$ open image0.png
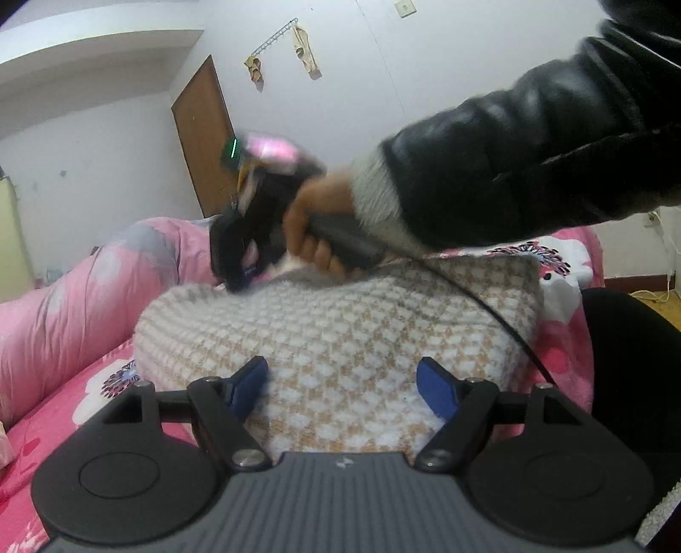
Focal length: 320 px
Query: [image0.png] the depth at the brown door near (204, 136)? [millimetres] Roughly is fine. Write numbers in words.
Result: Two thousand two hundred eighty-six millimetres.
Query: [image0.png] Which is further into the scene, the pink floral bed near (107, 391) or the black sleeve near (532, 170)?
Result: The pink floral bed.
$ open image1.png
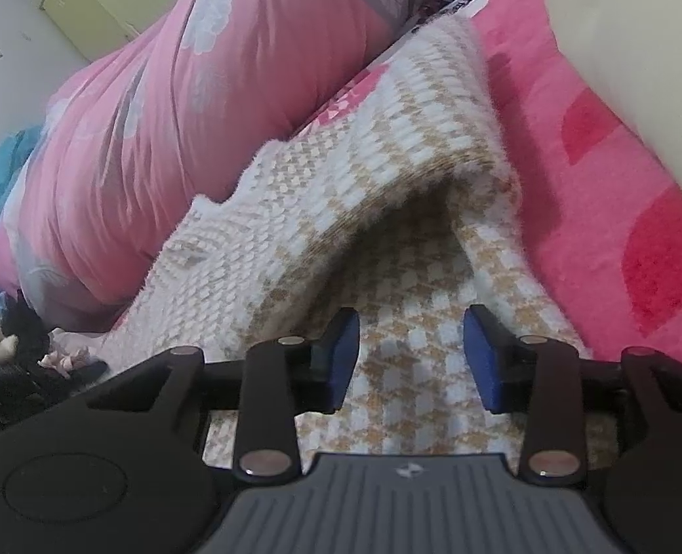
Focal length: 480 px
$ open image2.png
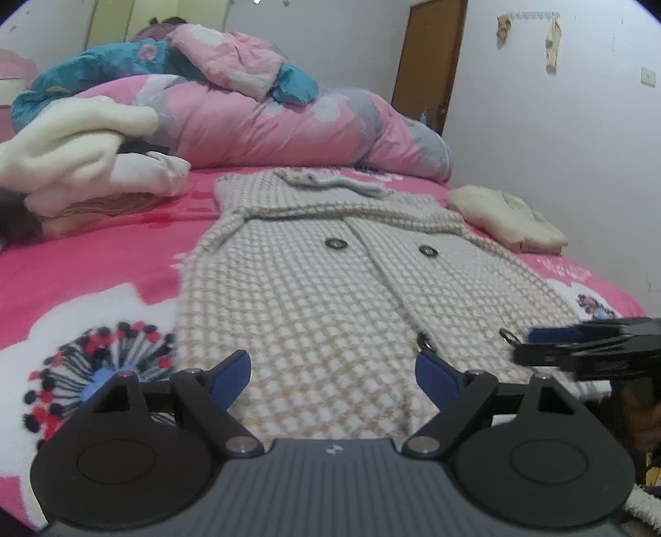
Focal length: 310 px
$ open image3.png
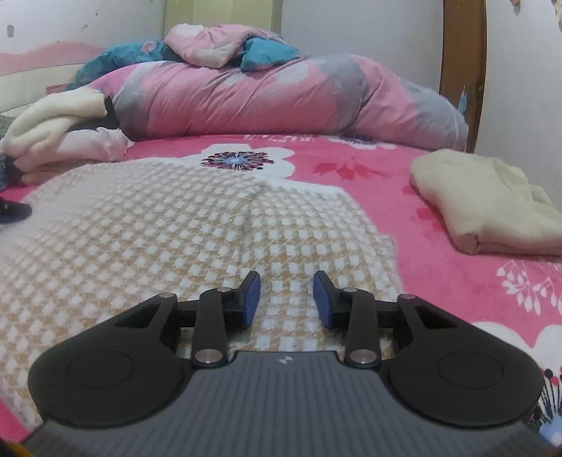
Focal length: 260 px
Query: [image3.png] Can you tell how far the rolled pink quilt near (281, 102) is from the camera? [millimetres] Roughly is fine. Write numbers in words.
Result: Six hundred forty-six millimetres.
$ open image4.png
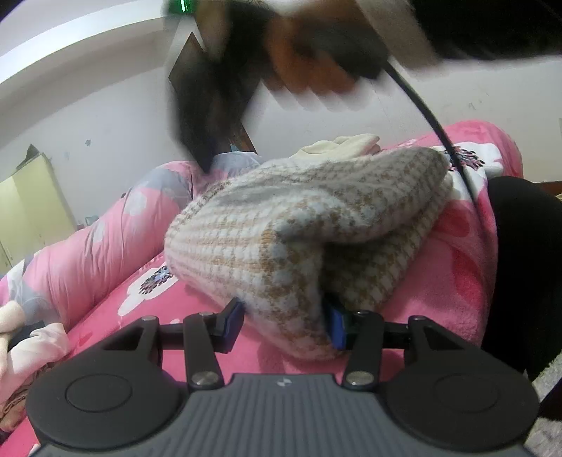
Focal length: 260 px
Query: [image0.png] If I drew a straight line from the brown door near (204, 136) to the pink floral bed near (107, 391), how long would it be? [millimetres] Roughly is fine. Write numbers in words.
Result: Two thousand five hundred eighteen millimetres.
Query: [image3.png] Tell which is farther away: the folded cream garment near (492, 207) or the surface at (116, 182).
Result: The folded cream garment near (492, 207).
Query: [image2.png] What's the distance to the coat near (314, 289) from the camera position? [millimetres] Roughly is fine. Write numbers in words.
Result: Two hundred seventy-two millimetres.
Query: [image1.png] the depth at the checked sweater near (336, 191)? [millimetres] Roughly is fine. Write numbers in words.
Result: One hundred fifty-nine millimetres.
